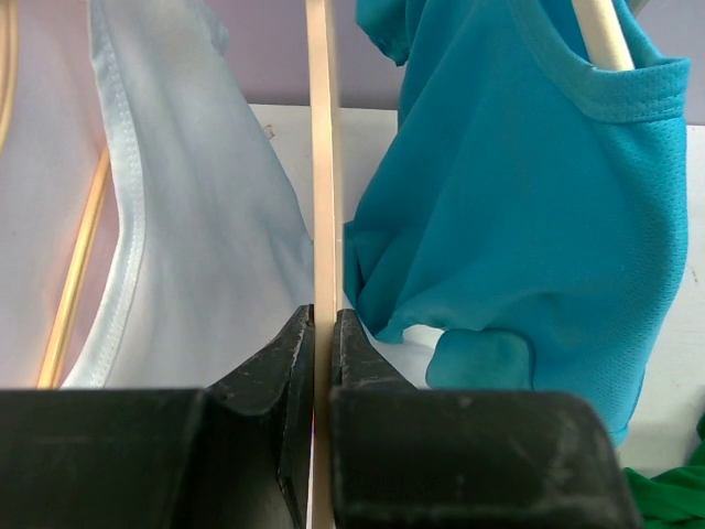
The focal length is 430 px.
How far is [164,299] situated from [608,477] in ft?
0.775

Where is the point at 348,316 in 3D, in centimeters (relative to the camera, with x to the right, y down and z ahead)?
(0.1, 1.5, 13.2)

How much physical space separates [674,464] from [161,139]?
577mm

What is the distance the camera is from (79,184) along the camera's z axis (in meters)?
0.195

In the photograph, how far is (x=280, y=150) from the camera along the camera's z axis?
0.589 metres

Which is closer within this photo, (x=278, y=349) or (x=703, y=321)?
(x=278, y=349)

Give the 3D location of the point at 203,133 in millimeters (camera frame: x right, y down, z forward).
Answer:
(-90, -86, 275)

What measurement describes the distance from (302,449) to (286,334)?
0.105 feet

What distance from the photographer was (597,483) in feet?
0.098

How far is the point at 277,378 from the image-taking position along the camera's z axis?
0.085m

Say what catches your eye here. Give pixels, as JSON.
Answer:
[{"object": "hanger", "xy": [322, 154]}]

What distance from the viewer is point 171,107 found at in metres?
0.246

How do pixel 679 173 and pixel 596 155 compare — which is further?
pixel 596 155

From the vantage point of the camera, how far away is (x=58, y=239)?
18.6 centimetres

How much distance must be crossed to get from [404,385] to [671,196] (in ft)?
0.344

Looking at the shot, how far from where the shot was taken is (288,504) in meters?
0.077

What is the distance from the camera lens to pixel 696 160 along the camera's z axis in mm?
590

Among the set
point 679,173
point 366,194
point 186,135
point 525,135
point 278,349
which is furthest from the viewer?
point 366,194
